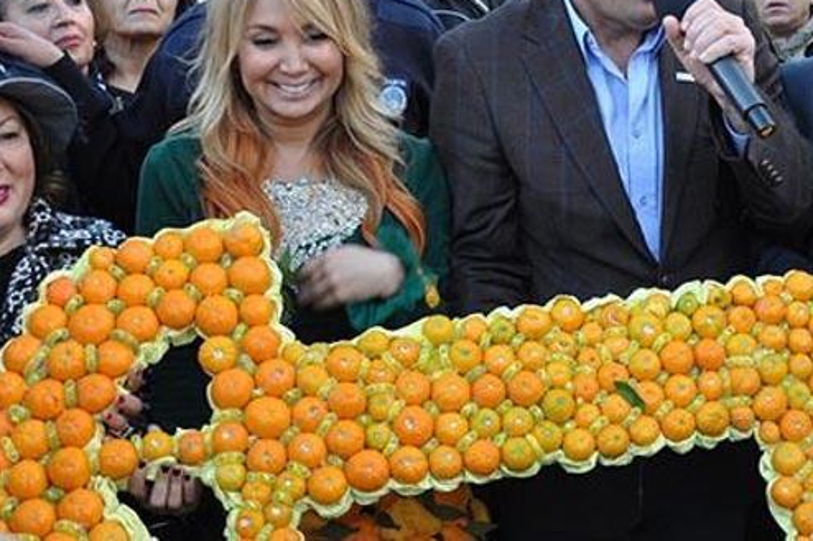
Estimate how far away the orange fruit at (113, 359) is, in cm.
296.5
